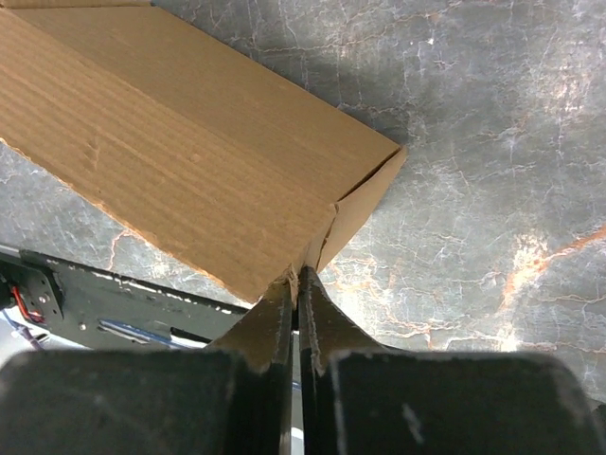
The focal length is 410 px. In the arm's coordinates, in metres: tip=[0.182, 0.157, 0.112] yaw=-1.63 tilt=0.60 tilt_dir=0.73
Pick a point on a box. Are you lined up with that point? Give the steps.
Box: pixel (226, 165)
Spot straight below the gripper: (320, 248)
Gap right in the picture ~ -0.031 m
Gap up in the picture ~ 0.035 m
Picture right, in the arm's axes = (cos(yaw), sin(yaw)) = (cos(-1.63), sin(-1.63)) = (-0.059, -0.998)
Picture up, in the arm's axes = (-sin(yaw), cos(yaw)) = (0.998, -0.059)
Move = gap right * picture right + gap up * picture up = -0.031 * (-0.059, -0.998) + 0.035 * (0.998, -0.059) = (0.037, 0.029) m
Goal = tip + move = (0.182, 0.157) + (0.037, 0.029) = (0.219, 0.186) m
Distance to move = sqrt(0.037**2 + 0.029**2) = 0.047 m
Lined up (within 0.02 m)? 0.047 >= 0.02, so no
